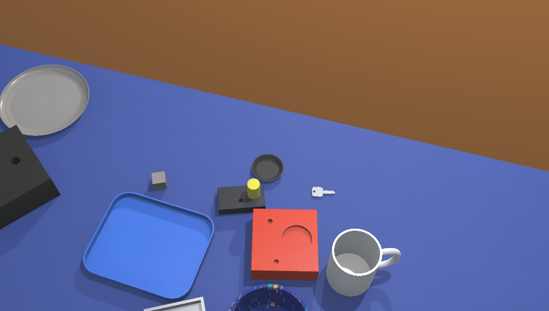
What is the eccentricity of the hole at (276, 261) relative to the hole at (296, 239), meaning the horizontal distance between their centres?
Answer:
0.049 m
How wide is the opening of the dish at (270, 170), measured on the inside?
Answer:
0.052 m
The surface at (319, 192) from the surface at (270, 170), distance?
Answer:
0.093 m
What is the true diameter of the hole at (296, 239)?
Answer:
0.048 m
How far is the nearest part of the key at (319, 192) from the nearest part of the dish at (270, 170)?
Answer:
0.058 m
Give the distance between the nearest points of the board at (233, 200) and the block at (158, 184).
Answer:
0.087 m
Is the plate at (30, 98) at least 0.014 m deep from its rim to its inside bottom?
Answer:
No
